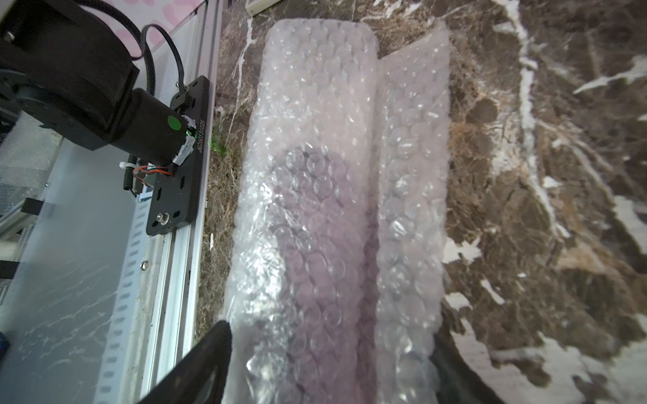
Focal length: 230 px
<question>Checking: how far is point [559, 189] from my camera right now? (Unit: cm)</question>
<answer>11.6</answer>
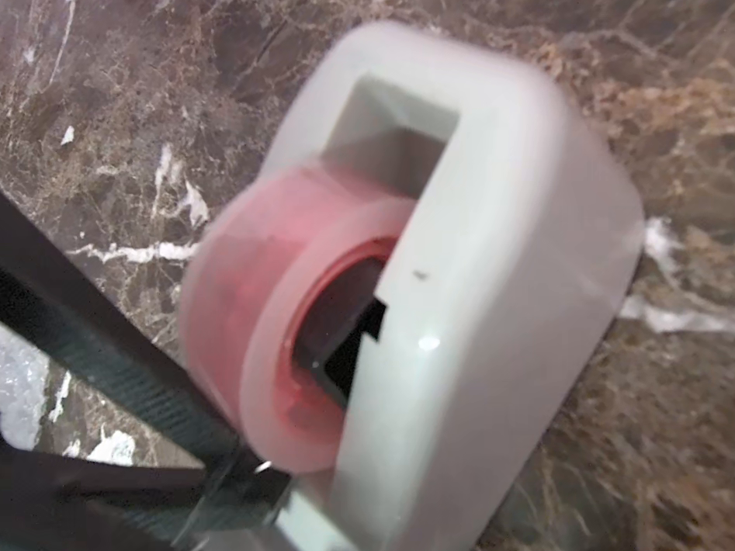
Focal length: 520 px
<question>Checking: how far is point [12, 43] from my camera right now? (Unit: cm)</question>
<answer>33.6</answer>
